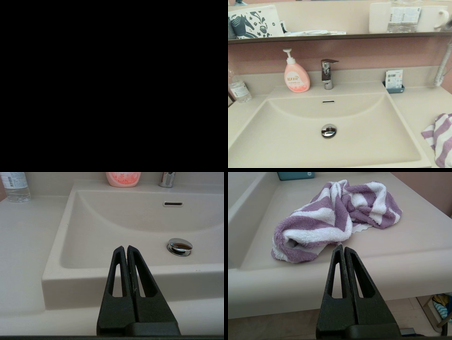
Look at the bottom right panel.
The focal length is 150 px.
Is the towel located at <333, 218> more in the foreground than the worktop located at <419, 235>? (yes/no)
yes
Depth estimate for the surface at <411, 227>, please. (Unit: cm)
28.2cm
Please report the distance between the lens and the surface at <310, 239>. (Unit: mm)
189mm
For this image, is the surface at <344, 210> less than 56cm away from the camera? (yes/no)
yes
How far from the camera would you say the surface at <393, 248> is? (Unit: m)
0.243m
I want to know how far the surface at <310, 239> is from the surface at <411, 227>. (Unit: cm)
19.3cm
